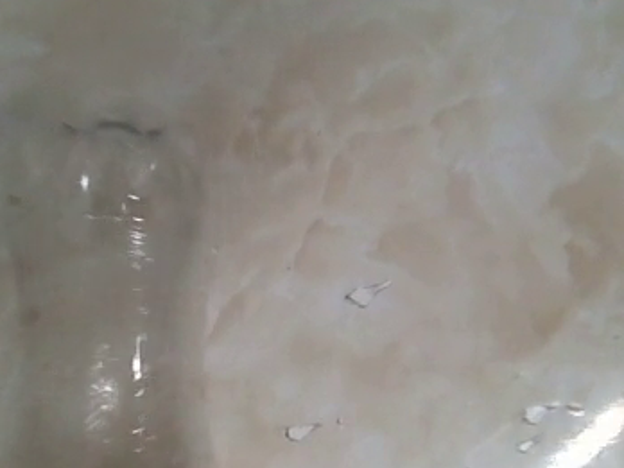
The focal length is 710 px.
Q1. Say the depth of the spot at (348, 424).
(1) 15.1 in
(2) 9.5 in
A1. (2)

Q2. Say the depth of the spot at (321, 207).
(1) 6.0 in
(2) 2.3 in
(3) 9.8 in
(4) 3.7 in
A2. (3)

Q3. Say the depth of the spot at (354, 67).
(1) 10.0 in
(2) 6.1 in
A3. (1)

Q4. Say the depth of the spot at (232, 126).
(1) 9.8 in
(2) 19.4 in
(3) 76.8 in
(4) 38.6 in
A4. (1)

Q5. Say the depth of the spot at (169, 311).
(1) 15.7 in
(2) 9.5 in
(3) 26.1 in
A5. (2)

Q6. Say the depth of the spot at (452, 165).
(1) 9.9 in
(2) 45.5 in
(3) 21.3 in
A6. (1)

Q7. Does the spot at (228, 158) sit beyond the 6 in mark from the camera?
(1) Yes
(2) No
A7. (1)

